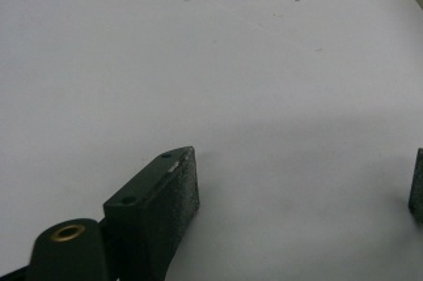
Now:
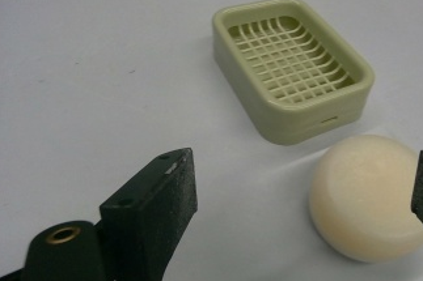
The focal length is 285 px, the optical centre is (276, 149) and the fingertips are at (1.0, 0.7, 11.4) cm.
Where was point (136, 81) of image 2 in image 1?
[304, 13]
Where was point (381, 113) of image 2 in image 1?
out of view
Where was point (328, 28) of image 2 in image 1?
out of view
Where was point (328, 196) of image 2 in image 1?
out of view
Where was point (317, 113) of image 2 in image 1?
out of view
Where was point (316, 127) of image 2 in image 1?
out of view
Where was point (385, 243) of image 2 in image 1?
out of view
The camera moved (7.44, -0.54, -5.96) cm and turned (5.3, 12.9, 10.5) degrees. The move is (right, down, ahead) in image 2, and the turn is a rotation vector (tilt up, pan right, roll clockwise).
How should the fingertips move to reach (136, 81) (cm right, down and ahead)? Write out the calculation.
Match in image 1: (304, 13)
Lens distortion: small
Without the rotation = (304, 13) rotated by (-5.3, -12.9, -10.5) degrees = (218, 46)
Parallax in x = 218 - 136 = 82 px
Pixels from centre = 218 - 276 = -58 px
Depth = (focal length · move right - pixels from centre · move ahead) / parallax = (285 · 7.44 - (-58) · (-5.96)) / 82 = (2120.4 - 345.68) / 82 = 1774.72 / 82 = 21.6 cm
Right of the camera = (x - centre x) · depth / focal length = (136 - 276) · 21.6 / 285 = -10.6 cm
Down from the camera = (y - centre y) · depth / focal length = (81 - 149) · 21.6 / 285 = -5.2 cm
Offset = (right, down, depth) - fingertips = (-10.6, -5.2, 21.6) - (1.0, 0.7, 11.4) = (-11.6, -5.9, 10.2) cm
Is that point where the fingertips would close? no
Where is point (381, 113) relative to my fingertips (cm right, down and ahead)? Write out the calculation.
Match in image 1: out of view, so can't triangulate
Depth by eye ≈ 21.9 cm
Right of the camera = (x - centre x) · depth / focal length = (381 - 276) · 21.9 / 285 = 8.1 cm
Down from the camera = (y - centre y) · depth / focal length = (113 - 149) · 21.9 / 285 = -2.8 cm
Offset = (right, down, depth) - fingertips = (8.1, -2.8, 21.9) - (1.0, 0.7, 11.4) = (7.1, -3.5, 10.5) cm
Is that point where the fingertips would close? no
